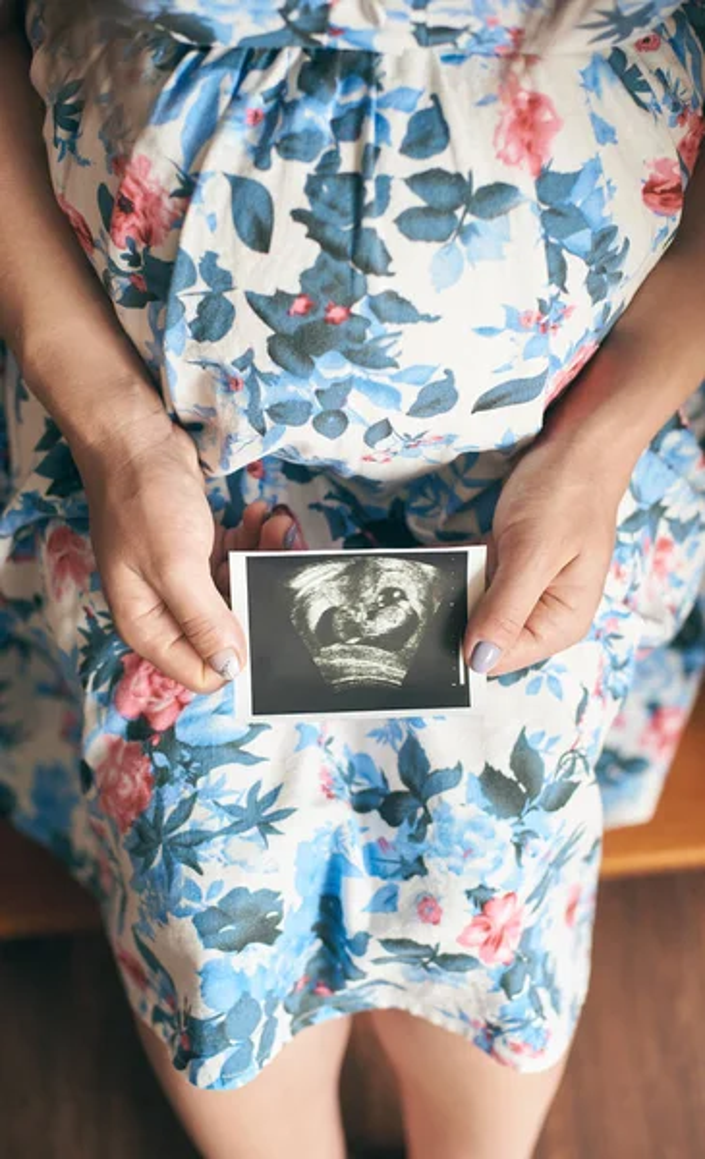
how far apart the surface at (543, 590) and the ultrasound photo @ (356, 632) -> 8.4 cm.
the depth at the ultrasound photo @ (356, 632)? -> 73.8 cm.
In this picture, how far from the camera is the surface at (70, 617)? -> 79.8 cm.
